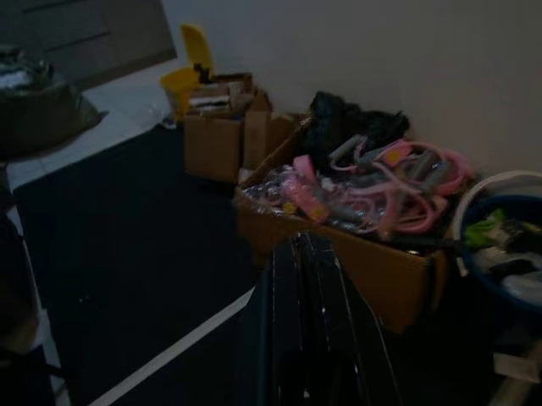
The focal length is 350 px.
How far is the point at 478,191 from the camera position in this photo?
749 millimetres

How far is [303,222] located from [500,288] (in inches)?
15.99

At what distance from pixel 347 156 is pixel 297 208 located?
0.216m

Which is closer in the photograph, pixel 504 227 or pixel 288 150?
pixel 504 227

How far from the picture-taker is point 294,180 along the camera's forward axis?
812 mm

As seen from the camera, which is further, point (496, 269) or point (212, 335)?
point (212, 335)

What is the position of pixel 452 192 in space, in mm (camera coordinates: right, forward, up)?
(401, 783, 18)

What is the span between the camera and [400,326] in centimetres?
86.0

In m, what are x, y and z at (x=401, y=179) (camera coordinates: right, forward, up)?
(0.292, 0.798, 0.047)

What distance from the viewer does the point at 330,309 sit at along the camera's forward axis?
0.233ft

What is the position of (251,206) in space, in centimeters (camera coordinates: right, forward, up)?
(-5.5, 83.9, -1.5)

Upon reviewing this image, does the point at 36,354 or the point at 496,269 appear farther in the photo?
the point at 36,354

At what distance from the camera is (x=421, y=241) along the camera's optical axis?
28.27 inches

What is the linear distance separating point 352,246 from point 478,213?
29.7 cm

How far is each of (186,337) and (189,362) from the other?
0.071 meters

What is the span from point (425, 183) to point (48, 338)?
1117 millimetres

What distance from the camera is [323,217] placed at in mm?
791

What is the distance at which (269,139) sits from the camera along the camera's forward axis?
1.185 m

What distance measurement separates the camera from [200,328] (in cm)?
96.9

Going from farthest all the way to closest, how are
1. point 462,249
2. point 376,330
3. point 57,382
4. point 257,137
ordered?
point 257,137 → point 57,382 → point 462,249 → point 376,330

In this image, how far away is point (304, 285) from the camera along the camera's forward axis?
0.259ft

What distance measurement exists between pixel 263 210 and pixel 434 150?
0.427 metres

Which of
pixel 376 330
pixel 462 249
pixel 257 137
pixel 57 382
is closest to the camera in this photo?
pixel 376 330
